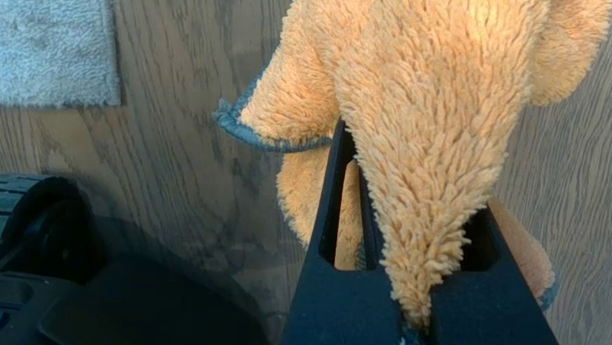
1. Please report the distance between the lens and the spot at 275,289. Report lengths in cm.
58.0
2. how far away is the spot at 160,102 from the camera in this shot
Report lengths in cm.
49.0
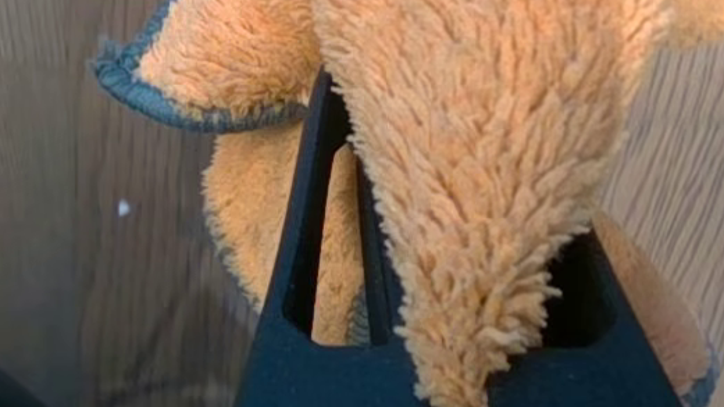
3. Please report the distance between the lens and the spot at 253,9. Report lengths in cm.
13.0
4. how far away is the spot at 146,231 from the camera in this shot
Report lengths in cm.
52.4
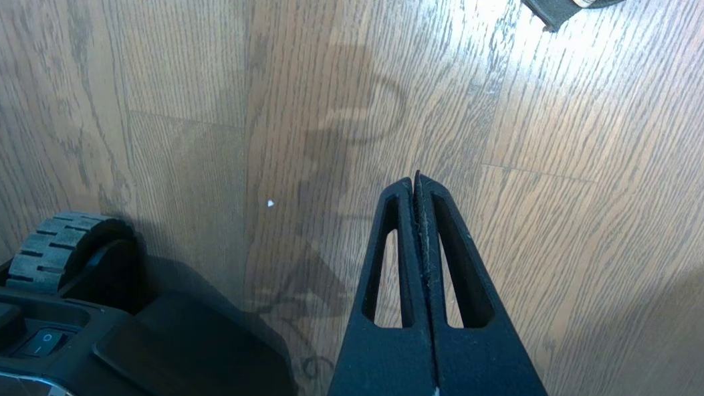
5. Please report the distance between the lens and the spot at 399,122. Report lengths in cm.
44.5
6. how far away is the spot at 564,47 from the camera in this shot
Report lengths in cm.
39.2
